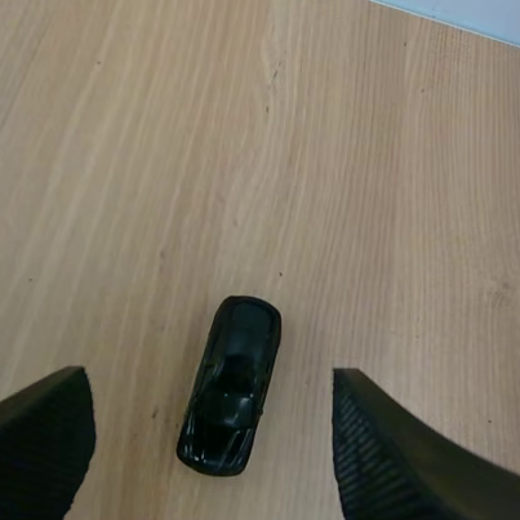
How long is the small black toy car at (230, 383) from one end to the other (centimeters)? around 6.8 cm
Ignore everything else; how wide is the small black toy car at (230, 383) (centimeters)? around 2.7 cm
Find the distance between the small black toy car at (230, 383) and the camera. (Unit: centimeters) around 18.4 cm
